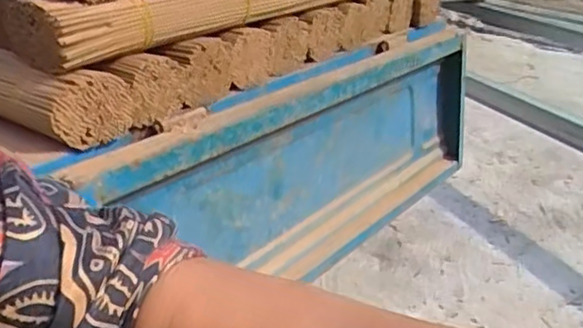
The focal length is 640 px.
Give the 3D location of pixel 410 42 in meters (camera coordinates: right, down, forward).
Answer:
(0.199, -0.202, 1.055)

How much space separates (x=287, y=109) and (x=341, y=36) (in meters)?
0.204

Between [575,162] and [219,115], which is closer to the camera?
[219,115]

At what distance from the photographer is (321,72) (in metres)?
0.854

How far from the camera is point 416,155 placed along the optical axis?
44.00 inches

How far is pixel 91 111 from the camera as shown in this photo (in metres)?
0.588

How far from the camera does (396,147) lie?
1065mm

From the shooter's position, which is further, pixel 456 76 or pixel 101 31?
pixel 456 76

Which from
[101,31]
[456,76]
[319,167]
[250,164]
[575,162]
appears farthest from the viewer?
[575,162]

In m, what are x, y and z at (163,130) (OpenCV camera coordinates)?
(-0.129, -0.034, 0.653)

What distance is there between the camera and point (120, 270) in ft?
0.790

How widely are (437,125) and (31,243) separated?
99.3cm

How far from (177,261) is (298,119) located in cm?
51.5

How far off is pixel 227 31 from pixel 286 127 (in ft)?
0.437

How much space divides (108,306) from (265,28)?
1.849ft

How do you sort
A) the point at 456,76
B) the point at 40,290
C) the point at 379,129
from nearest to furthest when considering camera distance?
the point at 40,290
the point at 379,129
the point at 456,76

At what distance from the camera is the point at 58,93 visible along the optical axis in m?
0.569

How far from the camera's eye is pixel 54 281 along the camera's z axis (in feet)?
0.744

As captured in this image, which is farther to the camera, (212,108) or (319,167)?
(319,167)

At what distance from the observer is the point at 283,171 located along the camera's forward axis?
0.836m

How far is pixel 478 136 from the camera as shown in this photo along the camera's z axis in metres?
1.827

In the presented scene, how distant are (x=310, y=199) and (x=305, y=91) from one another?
16.7cm

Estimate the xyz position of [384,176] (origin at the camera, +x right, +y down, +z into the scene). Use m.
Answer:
(0.149, 0.020, 1.026)
